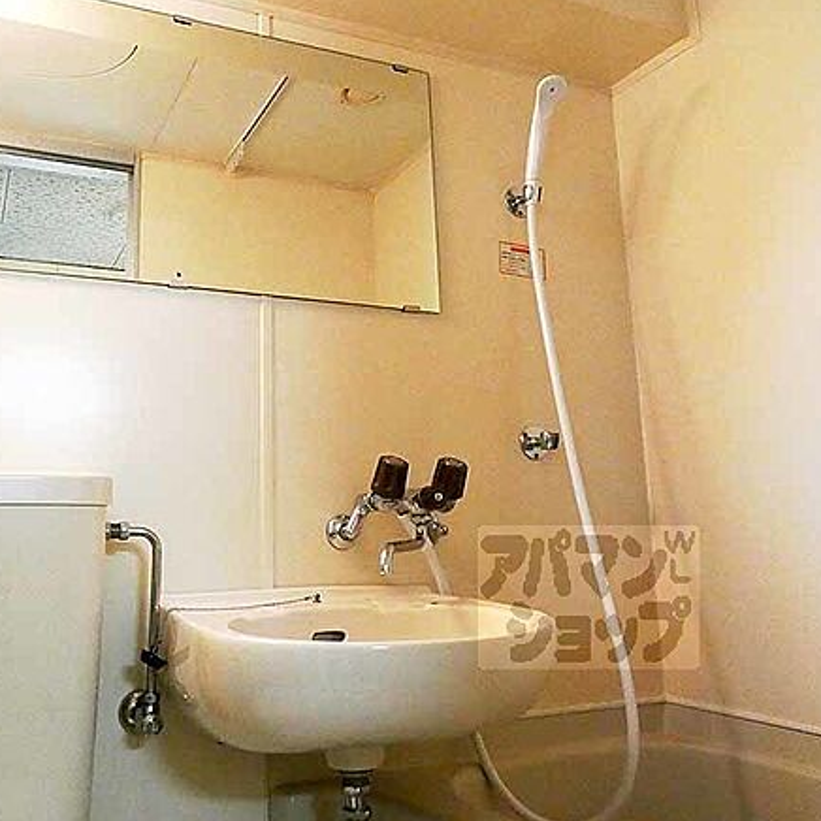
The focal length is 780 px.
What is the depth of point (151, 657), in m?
1.043
